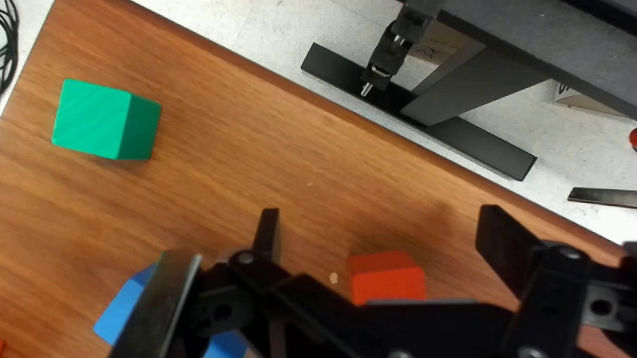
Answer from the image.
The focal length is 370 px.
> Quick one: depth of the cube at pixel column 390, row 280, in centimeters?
14.1 cm
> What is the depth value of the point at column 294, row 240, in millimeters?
178 mm
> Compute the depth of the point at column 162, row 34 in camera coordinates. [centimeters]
17.8 cm
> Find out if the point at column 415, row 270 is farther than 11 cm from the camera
Yes
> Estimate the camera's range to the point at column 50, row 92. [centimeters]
18.2 cm
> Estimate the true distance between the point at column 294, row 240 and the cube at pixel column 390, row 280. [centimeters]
5.5 cm
